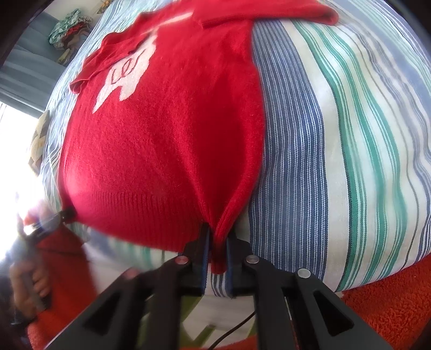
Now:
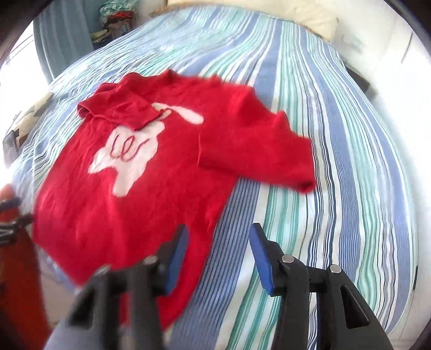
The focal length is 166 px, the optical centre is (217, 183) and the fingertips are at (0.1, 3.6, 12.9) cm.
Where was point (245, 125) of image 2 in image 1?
out of view
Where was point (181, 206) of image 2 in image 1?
[199, 56]
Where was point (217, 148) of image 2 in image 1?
[216, 12]
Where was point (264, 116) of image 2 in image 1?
out of view
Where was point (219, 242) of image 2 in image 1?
[266, 69]
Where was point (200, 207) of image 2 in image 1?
[223, 46]
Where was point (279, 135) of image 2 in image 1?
out of view
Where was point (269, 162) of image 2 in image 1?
[277, 3]
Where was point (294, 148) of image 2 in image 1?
out of view
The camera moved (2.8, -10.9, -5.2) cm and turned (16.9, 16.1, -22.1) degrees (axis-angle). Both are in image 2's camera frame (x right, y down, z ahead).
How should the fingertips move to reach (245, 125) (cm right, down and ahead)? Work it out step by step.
In image 1: out of view, so can't triangulate
Depth by eye ~ 26.7 cm
Right of the camera ~ 4.8 cm
Down from the camera ~ -9.8 cm
Offset = (right, down, depth) - fingertips = (4.8, -9.8, 26.7) - (0.1, 3.6, 12.9) = (4.7, -13.4, 13.8) cm
Between the fingers? no
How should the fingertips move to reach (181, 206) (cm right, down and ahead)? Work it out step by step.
In image 1: (199, 56)
Lens distortion: too large to triangulate
Depth by eye ~ 19.7 cm
Right of the camera = (x - centre x) * depth / focal length = (181 - 217) * 19.7 / 166 = -4.3 cm
Down from the camera = (y - centre y) * depth / focal length = (206 - 183) * 19.7 / 166 = 2.7 cm
Offset = (right, down, depth) - fingertips = (-4.3, 2.7, 19.7) - (0.1, 3.6, 12.9) = (-4.4, -0.9, 6.8) cm
Between the fingers? no
